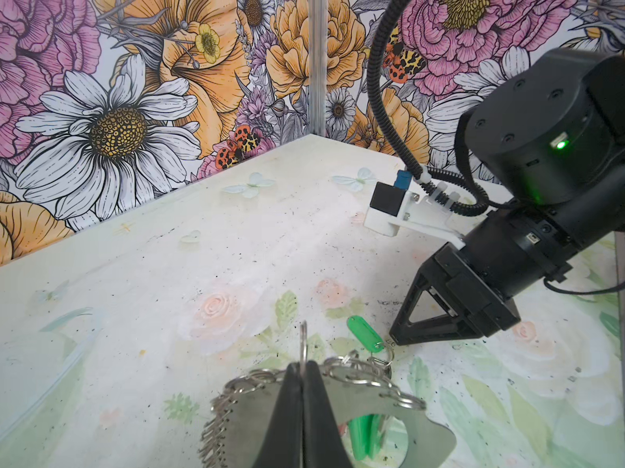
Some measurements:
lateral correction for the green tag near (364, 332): Right
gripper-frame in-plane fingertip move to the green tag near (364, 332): Right 7.3 cm, down 15.2 cm
